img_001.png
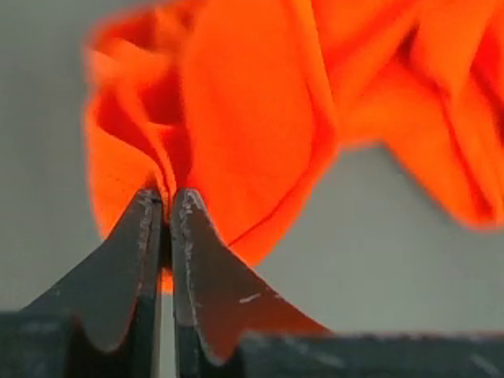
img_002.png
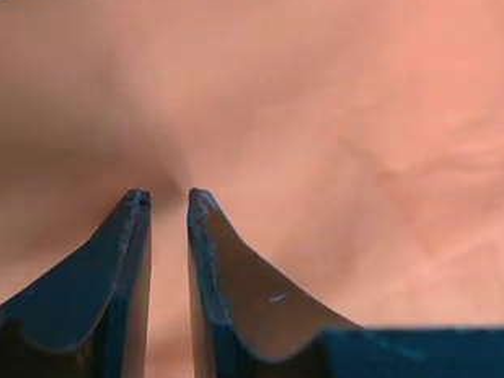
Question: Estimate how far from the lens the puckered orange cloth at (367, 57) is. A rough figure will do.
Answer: Approximately 18 cm.

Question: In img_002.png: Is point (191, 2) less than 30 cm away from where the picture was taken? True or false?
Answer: True.

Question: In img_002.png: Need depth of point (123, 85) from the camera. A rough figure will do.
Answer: About 14 cm from the camera.

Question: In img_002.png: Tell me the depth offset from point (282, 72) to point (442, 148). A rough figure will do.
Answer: Point (442, 148) is farther by 5 cm.

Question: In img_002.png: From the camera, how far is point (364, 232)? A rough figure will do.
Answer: 21 cm.

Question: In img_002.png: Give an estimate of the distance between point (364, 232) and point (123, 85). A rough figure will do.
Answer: Estimated: 10 cm.

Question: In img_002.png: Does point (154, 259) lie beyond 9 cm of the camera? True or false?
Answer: True.

